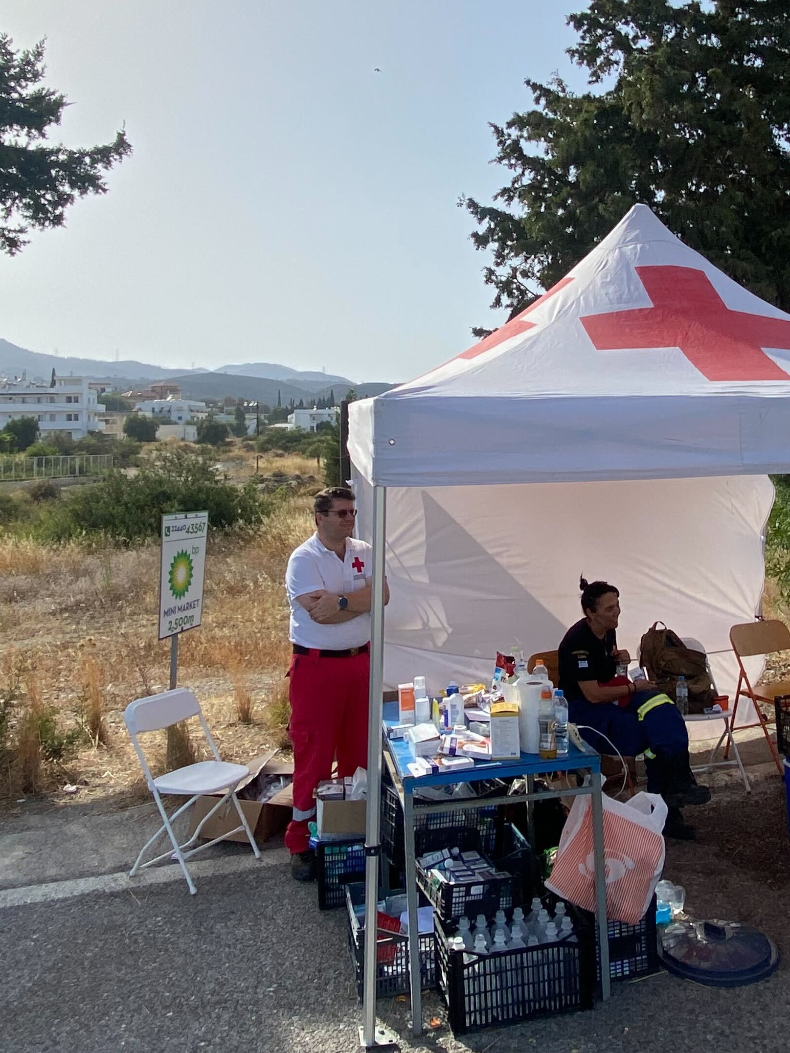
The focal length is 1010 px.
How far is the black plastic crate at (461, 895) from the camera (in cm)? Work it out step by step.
Edge pixels: (421, 892), (515, 889)
Real size ≈ 33.6 cm
Apparent size = √((515 − 421)² + (892 − 889)²) = 94 px
Distance from the camera = focal length × real size / apparent size = 1010 × 33.6 / 94 = 361.0 cm
